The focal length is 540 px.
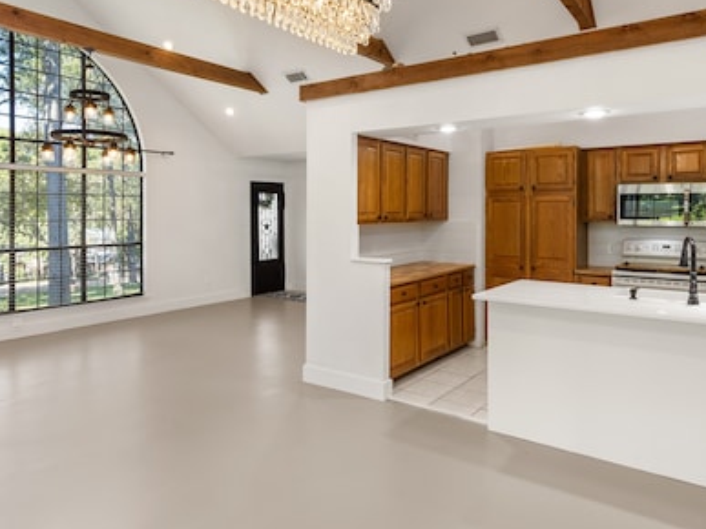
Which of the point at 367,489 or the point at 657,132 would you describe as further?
the point at 657,132

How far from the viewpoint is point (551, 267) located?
238 inches

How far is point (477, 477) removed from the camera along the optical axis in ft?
10.4

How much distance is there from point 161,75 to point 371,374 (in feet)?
19.2

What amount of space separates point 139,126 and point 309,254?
4.49 m

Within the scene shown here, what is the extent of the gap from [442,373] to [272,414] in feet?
5.99

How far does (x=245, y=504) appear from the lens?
281cm

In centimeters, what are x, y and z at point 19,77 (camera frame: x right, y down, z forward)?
(-419, -235, 646)

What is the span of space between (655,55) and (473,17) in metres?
2.32

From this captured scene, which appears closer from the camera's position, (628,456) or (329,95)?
(628,456)

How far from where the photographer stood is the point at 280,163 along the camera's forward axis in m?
10.2

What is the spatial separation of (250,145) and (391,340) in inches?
210

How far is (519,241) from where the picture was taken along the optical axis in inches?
243

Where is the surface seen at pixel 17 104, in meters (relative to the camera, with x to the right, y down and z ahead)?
(-4.20, -2.00, 6.45)

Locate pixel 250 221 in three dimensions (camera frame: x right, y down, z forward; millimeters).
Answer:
(-1885, -792, 9759)

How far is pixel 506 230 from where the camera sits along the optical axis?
625cm

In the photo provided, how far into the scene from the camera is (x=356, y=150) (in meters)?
4.56

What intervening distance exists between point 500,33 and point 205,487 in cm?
465

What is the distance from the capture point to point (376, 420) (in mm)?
3994

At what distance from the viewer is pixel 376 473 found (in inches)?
125

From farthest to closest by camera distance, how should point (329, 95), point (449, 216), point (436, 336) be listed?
point (449, 216) > point (436, 336) > point (329, 95)

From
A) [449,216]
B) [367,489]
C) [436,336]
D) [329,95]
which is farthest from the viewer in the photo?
[449,216]

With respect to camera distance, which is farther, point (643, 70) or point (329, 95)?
point (329, 95)
